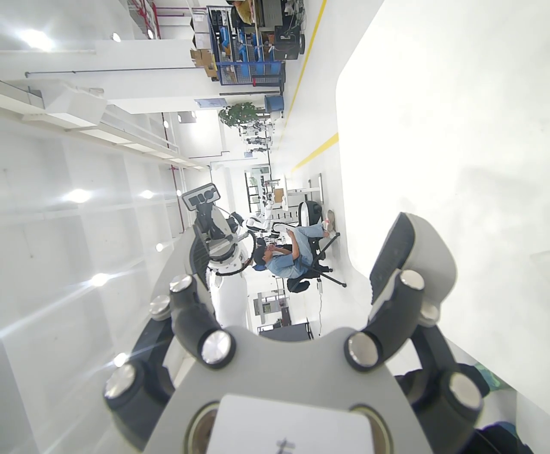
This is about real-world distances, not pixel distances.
The spot at pixel (423,179) and the spot at pixel (257,220) sit about 9 feet from each other.
A string stretched from the spot at pixel (213,192) to the spot at pixel (239,182) would measure 22 feet.
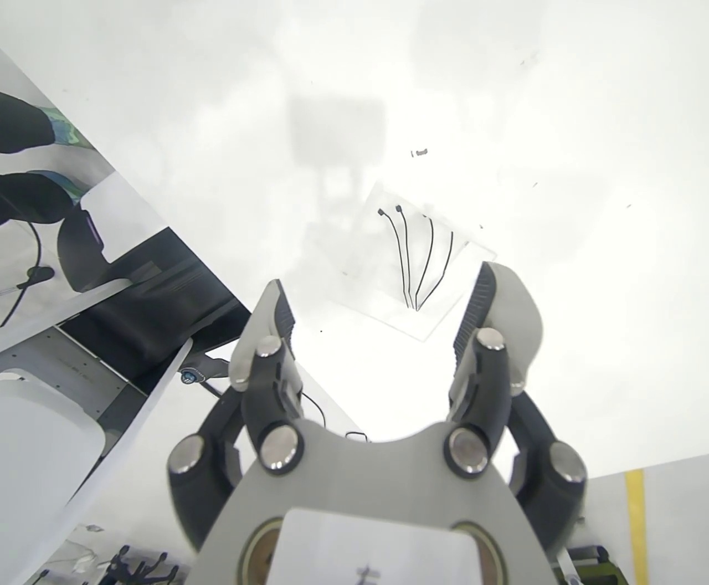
The spot at pixel (562,398) and the spot at pixel (169,402) sit about 6 feet from each other.
A string stretched from the spot at pixel (161,66) to the spot at pixel (561,172) would measure 1 foot.
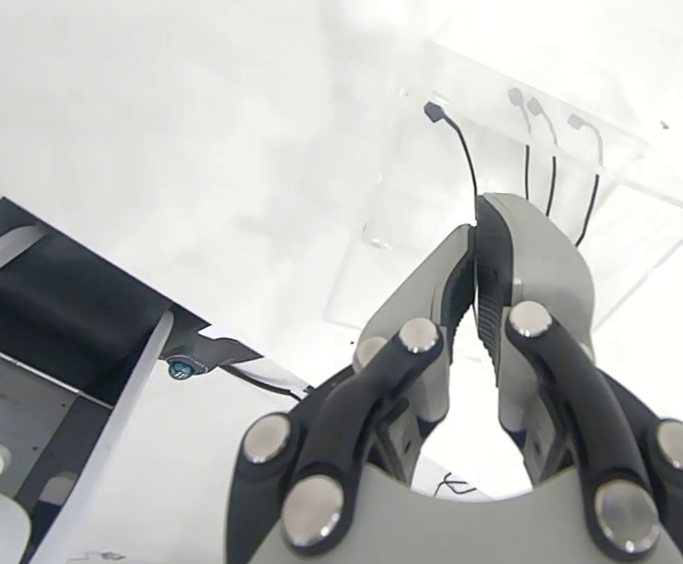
The spot at pixel (511,473) and the spot at pixel (462,85) sit about 1 foot from each other.
